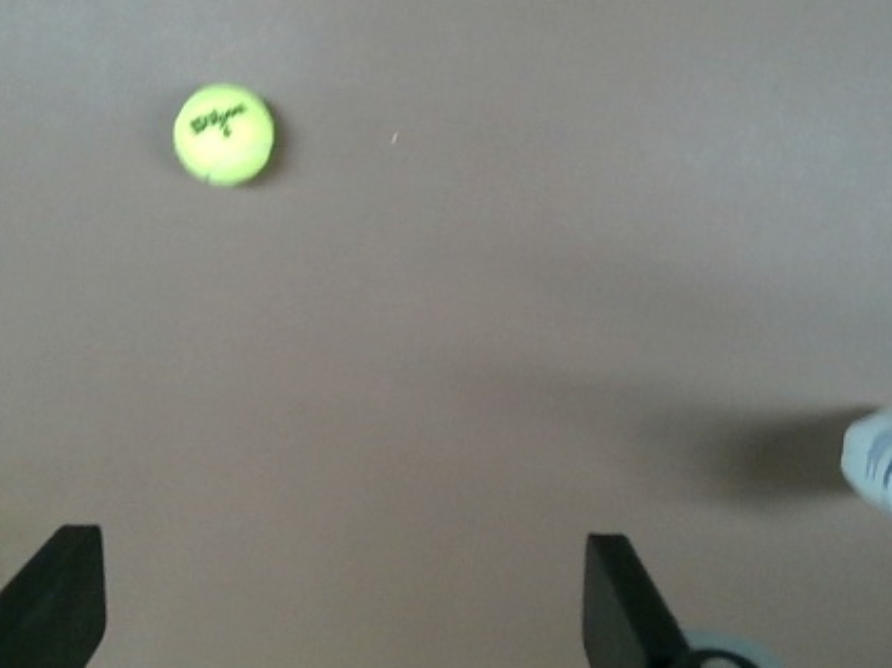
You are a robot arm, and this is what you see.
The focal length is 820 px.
Input: Give your best guess for how wide the ball @ column 224, row 125 is. Give it in cm. Roughly is fine. Tell me briefly.
Output: Roughly 7 cm.
